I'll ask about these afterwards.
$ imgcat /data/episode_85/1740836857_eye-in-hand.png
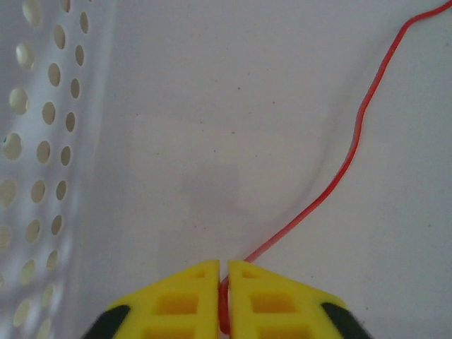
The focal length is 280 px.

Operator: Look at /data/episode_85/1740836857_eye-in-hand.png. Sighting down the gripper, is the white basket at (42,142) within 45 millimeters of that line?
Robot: No
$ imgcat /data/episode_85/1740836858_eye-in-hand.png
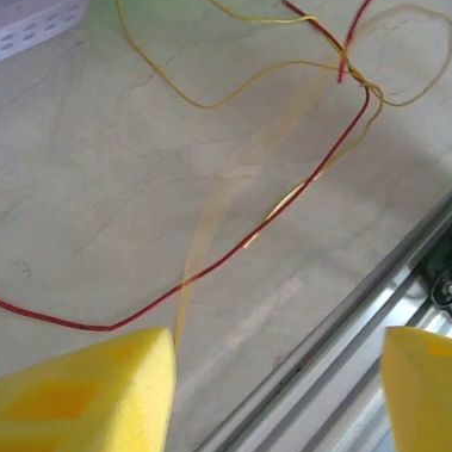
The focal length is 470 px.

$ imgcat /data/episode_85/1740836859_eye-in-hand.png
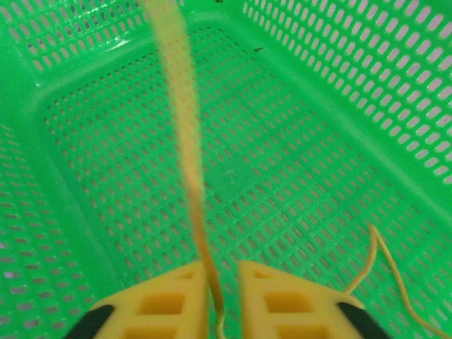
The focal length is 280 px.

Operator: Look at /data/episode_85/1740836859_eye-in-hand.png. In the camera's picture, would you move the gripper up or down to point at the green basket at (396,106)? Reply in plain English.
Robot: Up, in the image.
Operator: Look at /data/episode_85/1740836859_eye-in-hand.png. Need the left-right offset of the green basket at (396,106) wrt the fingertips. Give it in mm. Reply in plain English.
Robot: For the green basket at (396,106): 110 millimeters right.
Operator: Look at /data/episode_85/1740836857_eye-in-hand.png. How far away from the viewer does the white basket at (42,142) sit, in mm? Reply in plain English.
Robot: 101 millimeters.
